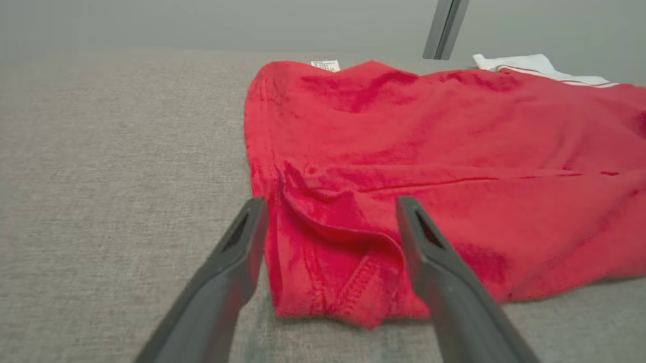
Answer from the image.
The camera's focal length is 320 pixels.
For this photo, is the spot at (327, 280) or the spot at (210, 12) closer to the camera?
The spot at (327, 280)
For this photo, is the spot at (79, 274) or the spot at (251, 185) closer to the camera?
The spot at (79, 274)
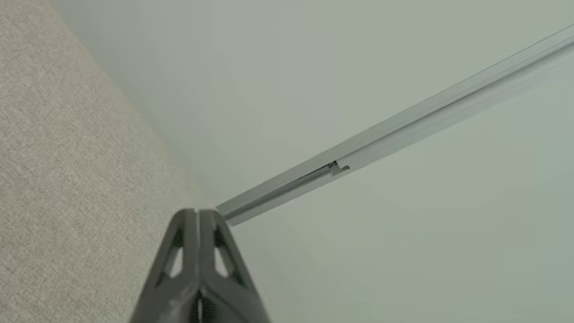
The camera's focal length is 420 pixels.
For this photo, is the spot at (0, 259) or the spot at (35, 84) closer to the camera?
The spot at (0, 259)
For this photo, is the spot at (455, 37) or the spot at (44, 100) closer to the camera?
The spot at (44, 100)
